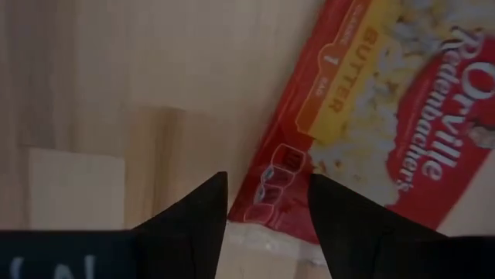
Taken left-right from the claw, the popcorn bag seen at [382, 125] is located 5.1 cm right.
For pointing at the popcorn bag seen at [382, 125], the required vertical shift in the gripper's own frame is up.
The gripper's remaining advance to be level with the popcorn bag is 1.3 cm.
